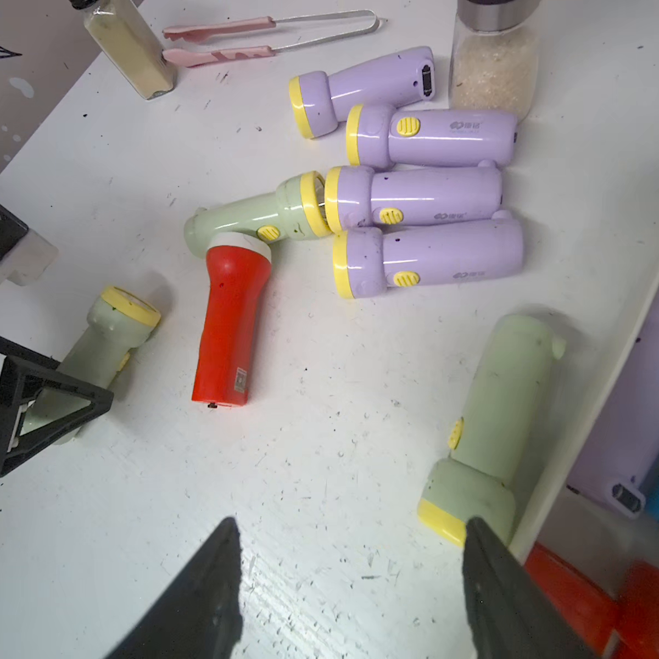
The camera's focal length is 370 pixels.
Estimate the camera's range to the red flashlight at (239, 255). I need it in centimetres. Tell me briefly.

Somewhere near 26.7 cm.

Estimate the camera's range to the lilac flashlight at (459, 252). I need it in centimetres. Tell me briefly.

Somewhere near 23.3 cm.

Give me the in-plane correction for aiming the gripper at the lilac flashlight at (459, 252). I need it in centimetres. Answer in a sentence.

Translate 6.6 cm to the right and 2.2 cm up.

